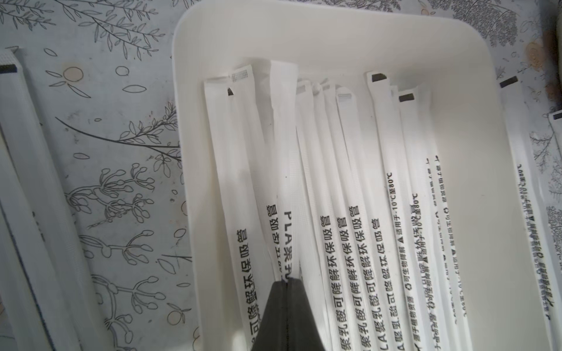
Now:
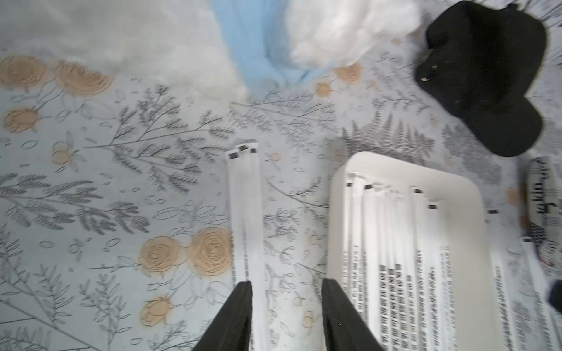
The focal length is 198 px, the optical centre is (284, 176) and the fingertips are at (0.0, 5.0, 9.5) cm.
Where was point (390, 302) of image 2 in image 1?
[346, 270]
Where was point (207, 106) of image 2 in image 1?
out of view
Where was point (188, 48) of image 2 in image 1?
out of view
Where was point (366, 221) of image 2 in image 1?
[281, 149]
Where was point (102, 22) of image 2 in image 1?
out of view
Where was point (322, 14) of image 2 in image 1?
out of view
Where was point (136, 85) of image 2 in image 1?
out of view
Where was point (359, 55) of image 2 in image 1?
out of view
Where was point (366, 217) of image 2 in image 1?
[278, 142]
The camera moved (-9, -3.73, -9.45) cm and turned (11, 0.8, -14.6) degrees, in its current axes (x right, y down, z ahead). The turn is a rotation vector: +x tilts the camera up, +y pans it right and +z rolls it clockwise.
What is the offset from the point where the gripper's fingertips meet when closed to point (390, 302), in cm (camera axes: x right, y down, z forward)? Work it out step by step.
Same point in image 1: (346, 270)
Lens distortion: small
Without the rotation = (346, 270) rotated by (-11, -0.8, 14.6) degrees = (317, 336)
Parallax in x = 317 - 390 = -73 px
Pixels from centre = 317 - 284 = 33 px
Depth = (focal length * move right - pixels from centre * move ahead) / parallax = (198 * (-9) - 33 * (-9.45)) / (-73) = (-1782 - (-311.85)) / (-73) = -1470.15 / (-73) = 20.1 cm
Right of the camera: about 10.8 cm
Down from the camera: about 11.9 cm
Offset = (right, down, depth) - fingertips = (10.8, 11.9, 20.1) - (0.0, 5.0, 9.5) = (10.8, 6.9, 10.6) cm
Is that point where the fingertips would close? no
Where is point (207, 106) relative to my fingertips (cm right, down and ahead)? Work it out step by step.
Same point in image 1: out of view, so can't triangulate
Estimated depth: about 19.7 cm
Right of the camera: about -7.7 cm
Down from the camera: about -6.5 cm
Offset = (right, down, depth) - fingertips = (-7.7, -6.5, 19.7) - (0.0, 5.0, 9.5) = (-7.7, -11.5, 10.2) cm
Is that point where the fingertips would close? no
